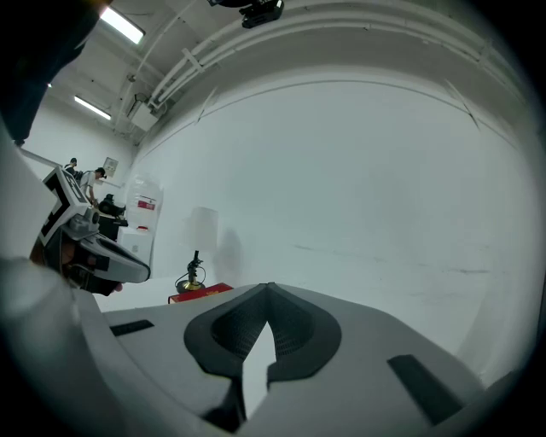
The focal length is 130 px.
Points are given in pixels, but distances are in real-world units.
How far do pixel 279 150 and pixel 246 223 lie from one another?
0.393 meters

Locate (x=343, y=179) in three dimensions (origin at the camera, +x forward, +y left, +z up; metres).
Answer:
(0.451, -0.276, 0.150)

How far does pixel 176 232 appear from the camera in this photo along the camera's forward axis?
0.789 meters

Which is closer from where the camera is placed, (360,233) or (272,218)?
(360,233)

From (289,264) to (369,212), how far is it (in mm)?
344

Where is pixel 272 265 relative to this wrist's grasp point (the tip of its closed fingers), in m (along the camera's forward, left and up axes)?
(0.375, -0.008, -0.132)

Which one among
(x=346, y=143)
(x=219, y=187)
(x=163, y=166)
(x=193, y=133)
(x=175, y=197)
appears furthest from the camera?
(x=163, y=166)

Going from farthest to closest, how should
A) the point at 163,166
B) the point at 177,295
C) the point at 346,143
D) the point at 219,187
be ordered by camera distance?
the point at 163,166, the point at 219,187, the point at 346,143, the point at 177,295

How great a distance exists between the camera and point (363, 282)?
1.141ft

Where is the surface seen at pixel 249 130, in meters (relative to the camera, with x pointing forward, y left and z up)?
(0.731, 0.148, 0.570)

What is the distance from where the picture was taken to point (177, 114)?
159.8cm

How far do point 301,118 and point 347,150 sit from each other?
0.338 m

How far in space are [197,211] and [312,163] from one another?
0.519 metres

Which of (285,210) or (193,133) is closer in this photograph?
(285,210)

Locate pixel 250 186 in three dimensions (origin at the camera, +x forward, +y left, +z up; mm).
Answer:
(613, 107, 155)

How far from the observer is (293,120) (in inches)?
24.30

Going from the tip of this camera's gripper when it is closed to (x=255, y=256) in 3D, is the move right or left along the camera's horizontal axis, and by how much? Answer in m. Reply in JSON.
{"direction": "left", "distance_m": 0.063}

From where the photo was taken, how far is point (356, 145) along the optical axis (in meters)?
0.458

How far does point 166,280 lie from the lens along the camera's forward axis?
18.52 inches

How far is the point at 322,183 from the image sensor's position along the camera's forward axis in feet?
1.575

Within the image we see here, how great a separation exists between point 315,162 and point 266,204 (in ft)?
0.915

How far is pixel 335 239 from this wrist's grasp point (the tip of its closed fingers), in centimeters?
38.6

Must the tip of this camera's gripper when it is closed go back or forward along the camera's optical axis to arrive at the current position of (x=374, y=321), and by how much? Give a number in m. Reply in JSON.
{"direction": "back", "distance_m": 0.062}

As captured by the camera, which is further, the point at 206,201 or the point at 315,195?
the point at 206,201

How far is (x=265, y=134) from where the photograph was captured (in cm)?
66.4

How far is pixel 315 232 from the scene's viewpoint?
45.1 centimetres

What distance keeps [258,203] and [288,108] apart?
2.114 ft
